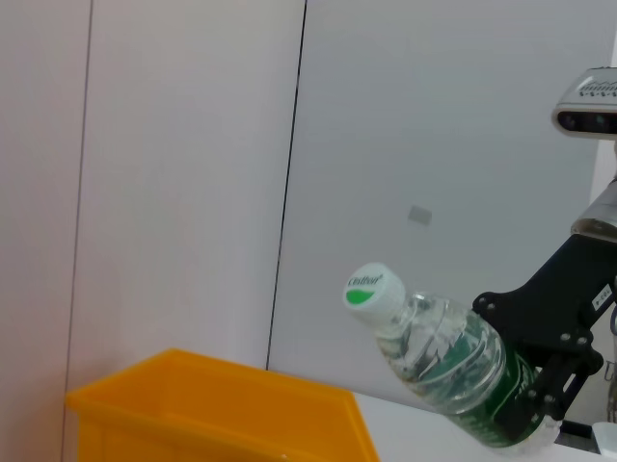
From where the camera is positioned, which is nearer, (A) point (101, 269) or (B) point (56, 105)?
(B) point (56, 105)

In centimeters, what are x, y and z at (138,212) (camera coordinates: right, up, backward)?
(-15.2, 2.0, -54.5)

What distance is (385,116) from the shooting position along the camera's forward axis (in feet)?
2.564

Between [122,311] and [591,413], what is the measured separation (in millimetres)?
2538

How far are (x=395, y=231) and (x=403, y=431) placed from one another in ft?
0.830

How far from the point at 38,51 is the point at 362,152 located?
1.511 ft

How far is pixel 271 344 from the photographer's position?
0.851 meters

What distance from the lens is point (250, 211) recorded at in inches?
29.26

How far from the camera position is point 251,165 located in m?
0.729

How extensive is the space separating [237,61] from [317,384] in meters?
0.376

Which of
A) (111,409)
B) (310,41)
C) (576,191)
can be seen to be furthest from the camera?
(310,41)

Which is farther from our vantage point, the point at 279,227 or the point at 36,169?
the point at 279,227

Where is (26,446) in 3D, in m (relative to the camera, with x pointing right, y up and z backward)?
(-0.216, -0.167, -0.465)

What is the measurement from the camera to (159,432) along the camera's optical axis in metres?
0.400

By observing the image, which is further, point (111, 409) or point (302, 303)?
point (302, 303)

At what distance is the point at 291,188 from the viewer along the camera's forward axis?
2.725ft

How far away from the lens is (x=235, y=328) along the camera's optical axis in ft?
2.465

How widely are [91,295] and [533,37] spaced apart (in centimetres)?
58.5

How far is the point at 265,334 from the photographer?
840 mm

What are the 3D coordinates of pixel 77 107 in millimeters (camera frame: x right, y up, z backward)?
(-175, 99, -462)

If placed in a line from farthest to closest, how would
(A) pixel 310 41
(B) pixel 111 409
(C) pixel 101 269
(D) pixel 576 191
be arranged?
(A) pixel 310 41, (D) pixel 576 191, (C) pixel 101 269, (B) pixel 111 409

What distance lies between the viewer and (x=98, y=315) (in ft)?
1.695

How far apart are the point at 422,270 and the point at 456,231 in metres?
0.068
